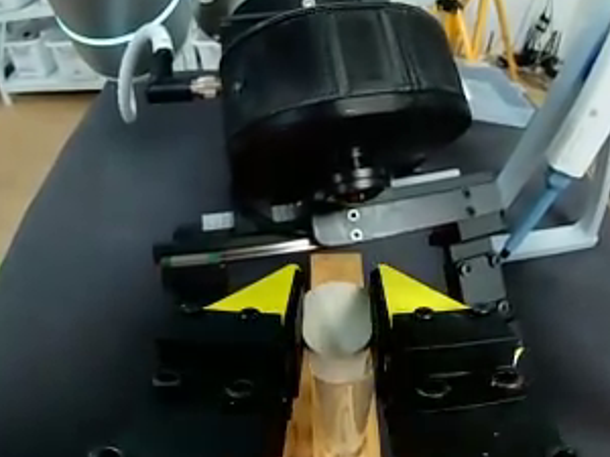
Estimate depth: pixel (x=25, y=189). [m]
1.546 metres.
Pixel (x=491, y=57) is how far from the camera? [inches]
85.4 inches.
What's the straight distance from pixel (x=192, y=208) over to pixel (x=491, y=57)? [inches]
90.3 inches.
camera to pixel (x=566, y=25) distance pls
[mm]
2125 millimetres.
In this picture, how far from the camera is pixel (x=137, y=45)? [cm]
22.5 centimetres.
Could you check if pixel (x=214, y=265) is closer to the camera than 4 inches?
No.
